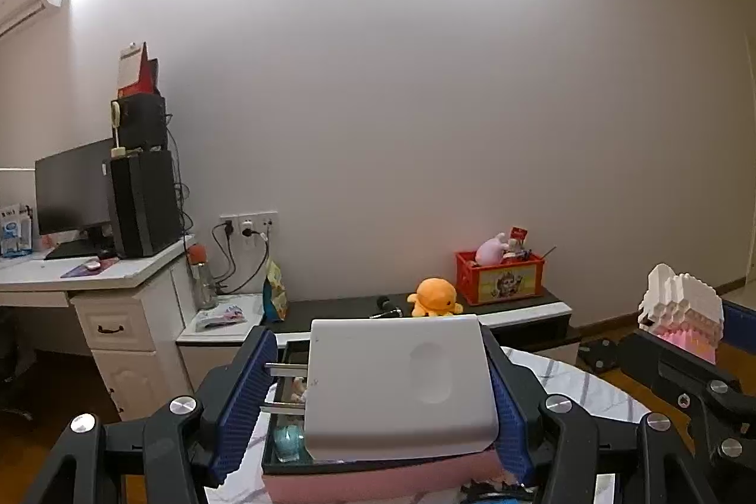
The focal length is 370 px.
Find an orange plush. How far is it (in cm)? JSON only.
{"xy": [436, 298], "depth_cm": 124.2}
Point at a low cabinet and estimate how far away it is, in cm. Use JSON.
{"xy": [525, 316], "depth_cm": 121.1}
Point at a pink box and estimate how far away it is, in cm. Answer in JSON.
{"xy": [376, 482], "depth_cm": 27.1}
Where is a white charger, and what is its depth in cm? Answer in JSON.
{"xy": [406, 387], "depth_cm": 9.0}
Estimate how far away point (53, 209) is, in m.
1.184
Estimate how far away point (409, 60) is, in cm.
133.5
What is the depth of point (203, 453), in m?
0.063
